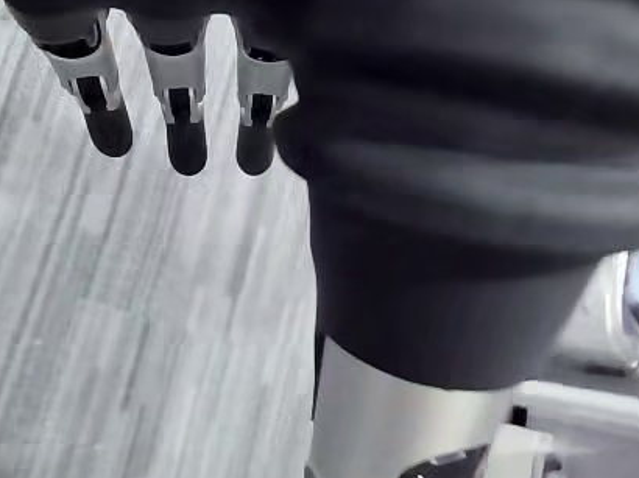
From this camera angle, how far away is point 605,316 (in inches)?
47.60

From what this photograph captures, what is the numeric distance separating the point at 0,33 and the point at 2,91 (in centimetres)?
7.0

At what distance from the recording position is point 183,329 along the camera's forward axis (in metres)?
0.760

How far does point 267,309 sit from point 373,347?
0.838 meters

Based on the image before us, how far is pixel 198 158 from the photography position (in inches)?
7.22

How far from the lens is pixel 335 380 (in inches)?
3.64

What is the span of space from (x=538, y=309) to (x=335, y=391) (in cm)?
4.1

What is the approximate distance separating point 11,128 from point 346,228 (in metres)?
0.638

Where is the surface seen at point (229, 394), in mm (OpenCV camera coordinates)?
(-163, 282, 839)

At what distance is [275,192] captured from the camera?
3.015ft

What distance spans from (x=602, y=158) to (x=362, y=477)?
0.074m

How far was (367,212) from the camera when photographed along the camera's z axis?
0.213 feet

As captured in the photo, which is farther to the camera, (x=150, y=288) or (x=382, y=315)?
(x=150, y=288)

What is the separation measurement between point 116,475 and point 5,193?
0.432 m

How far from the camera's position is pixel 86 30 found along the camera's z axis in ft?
0.314

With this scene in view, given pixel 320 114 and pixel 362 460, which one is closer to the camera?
pixel 320 114

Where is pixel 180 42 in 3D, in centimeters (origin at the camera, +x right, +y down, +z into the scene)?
(-3.5, -4.9, 11.4)

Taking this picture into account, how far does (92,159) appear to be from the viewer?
638mm

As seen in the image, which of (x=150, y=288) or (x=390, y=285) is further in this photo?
(x=150, y=288)

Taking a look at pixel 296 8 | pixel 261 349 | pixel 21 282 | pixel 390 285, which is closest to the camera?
pixel 296 8

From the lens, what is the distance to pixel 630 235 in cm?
6.5

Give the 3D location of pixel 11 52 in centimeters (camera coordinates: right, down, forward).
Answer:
(-38.3, -23.3, 55.2)

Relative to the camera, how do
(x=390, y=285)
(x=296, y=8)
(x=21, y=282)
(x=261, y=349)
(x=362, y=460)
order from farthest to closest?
1. (x=261, y=349)
2. (x=21, y=282)
3. (x=362, y=460)
4. (x=390, y=285)
5. (x=296, y=8)
